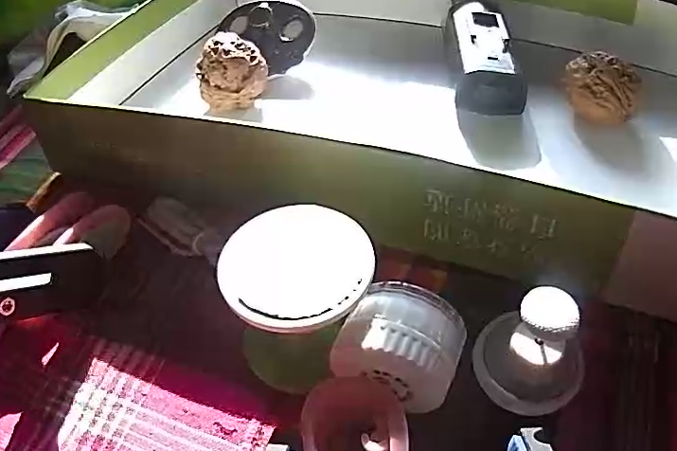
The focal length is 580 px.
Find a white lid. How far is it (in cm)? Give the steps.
Pixel: (293, 272)
Edges: (216, 268), (373, 268)
Apparent span = 373 - 216 = 157 px
Real span: about 3.4 cm
Distance from the camera = focal length * real span / apparent span = 580 * 3.4 / 157 = 12.6 cm
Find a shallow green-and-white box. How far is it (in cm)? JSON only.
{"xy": [650, 212], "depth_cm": 12.3}
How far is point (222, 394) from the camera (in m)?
0.14
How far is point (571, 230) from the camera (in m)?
0.14
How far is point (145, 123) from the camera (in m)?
0.16
